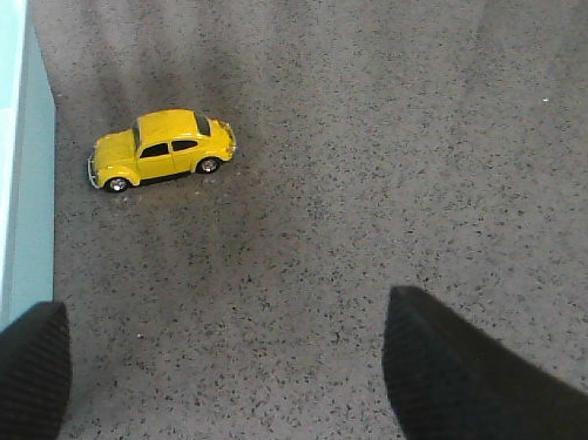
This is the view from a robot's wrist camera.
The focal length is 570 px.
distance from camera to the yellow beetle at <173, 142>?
41.2 centimeters
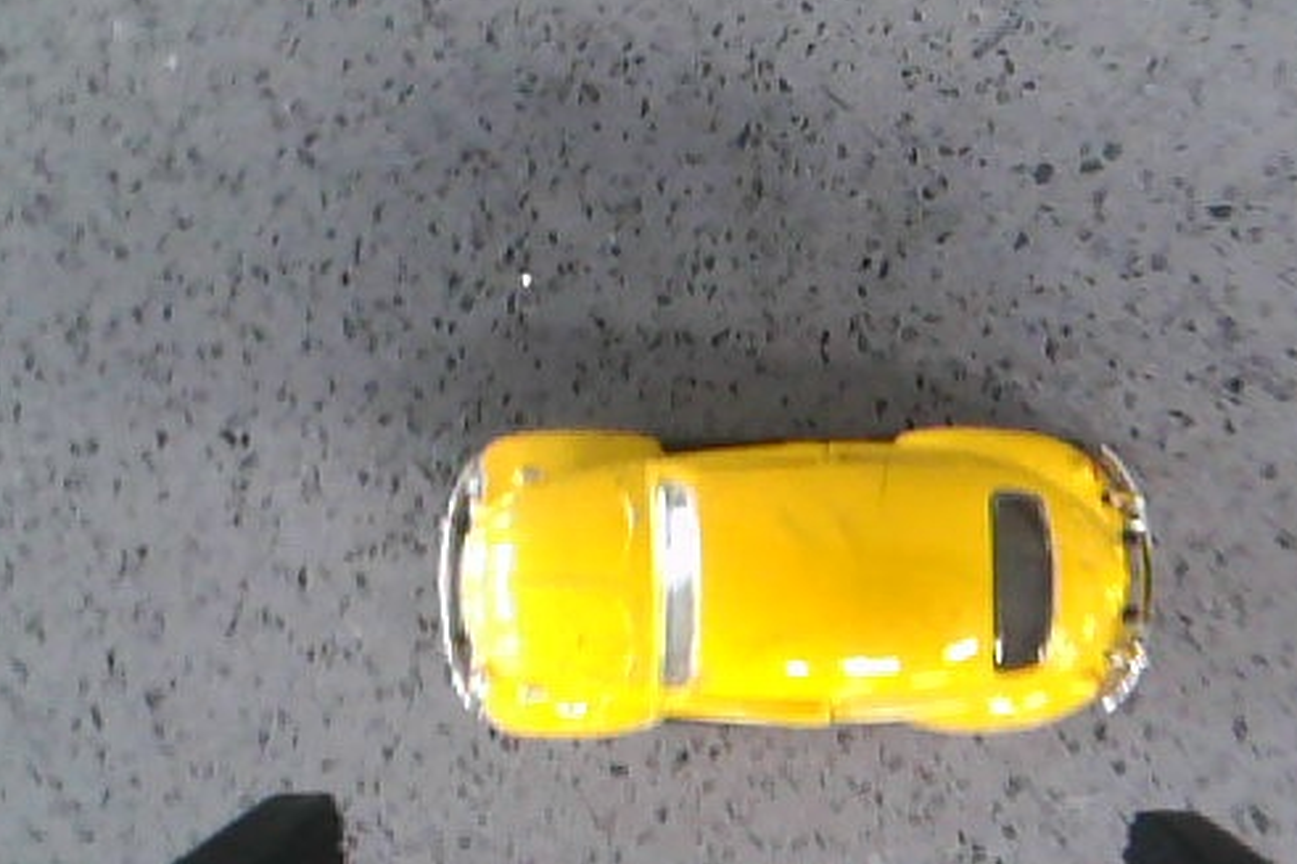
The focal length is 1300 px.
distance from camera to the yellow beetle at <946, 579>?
18.5 centimeters
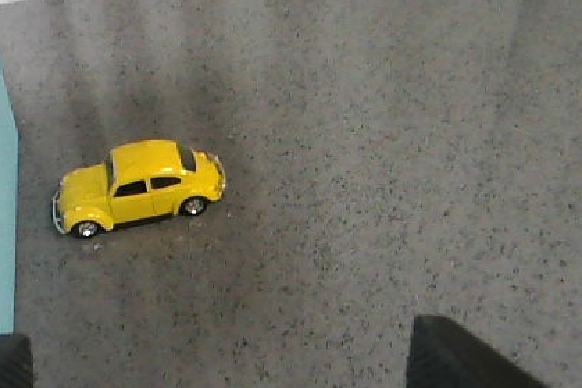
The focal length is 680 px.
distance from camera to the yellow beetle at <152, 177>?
41.8 centimeters
